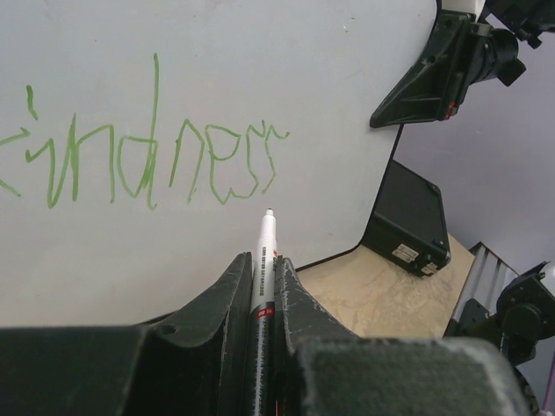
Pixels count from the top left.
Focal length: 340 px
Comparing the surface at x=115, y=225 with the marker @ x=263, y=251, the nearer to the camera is the marker @ x=263, y=251.
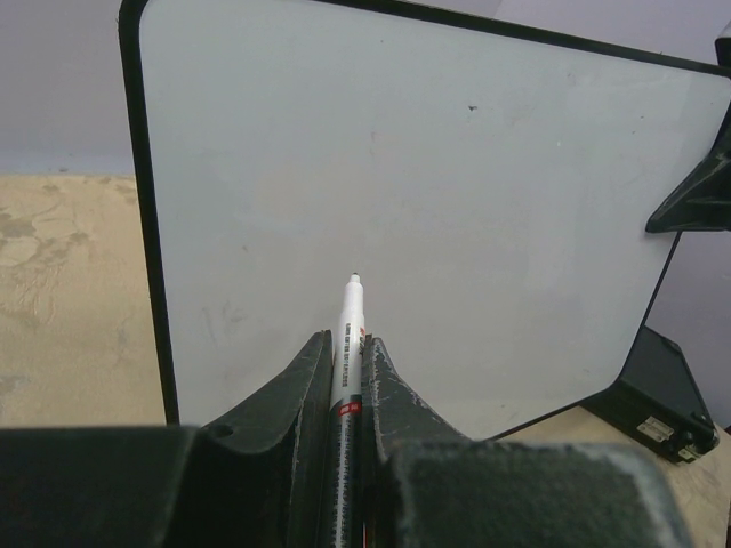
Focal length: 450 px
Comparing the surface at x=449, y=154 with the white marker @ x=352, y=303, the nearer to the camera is the white marker @ x=352, y=303.
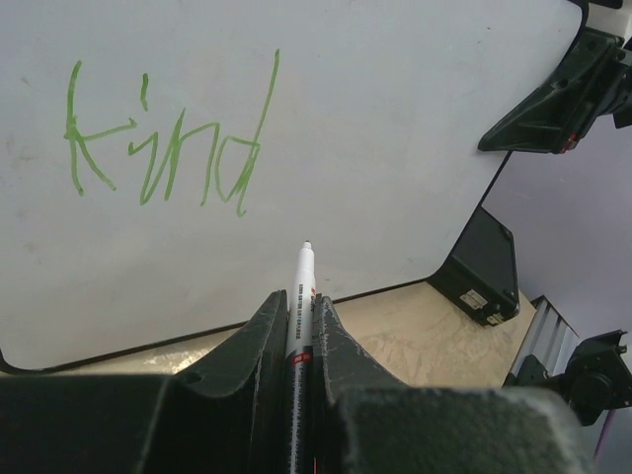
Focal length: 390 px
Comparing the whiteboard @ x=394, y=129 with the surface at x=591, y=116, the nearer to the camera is the whiteboard @ x=394, y=129.
